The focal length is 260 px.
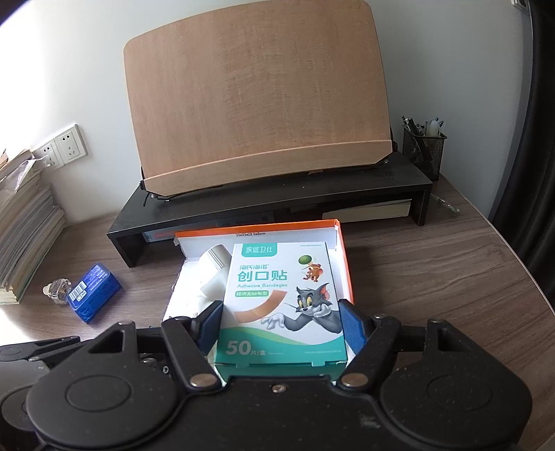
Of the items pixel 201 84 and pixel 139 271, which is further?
pixel 139 271

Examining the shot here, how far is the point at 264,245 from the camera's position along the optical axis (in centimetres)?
17.4

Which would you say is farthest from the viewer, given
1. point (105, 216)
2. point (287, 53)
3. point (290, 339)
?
point (105, 216)

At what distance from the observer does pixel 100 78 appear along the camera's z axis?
352 millimetres

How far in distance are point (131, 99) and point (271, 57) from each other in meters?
0.222

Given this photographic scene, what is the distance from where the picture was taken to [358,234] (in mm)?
369

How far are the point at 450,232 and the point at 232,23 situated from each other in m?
0.452

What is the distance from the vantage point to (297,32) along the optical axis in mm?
275

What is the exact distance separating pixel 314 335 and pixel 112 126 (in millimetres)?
560

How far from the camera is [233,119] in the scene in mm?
333

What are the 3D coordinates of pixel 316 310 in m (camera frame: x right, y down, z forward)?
(0.019, 0.035, 0.131)

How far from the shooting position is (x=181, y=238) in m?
0.355

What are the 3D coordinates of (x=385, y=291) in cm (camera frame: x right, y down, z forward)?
(12.7, 5.8, 28.8)

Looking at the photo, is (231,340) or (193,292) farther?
(193,292)

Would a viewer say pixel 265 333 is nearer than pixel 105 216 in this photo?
Yes

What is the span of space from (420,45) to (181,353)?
597 millimetres

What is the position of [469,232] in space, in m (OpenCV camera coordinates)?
(0.306, -0.016, 0.333)

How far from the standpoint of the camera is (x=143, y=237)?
42.0cm

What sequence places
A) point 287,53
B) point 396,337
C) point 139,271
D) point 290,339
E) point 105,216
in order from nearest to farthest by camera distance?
point 396,337
point 290,339
point 287,53
point 139,271
point 105,216

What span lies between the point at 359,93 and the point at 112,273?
490mm

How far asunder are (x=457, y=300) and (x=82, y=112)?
2.464 feet

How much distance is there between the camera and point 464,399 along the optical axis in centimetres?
4.0

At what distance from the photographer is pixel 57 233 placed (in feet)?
1.707
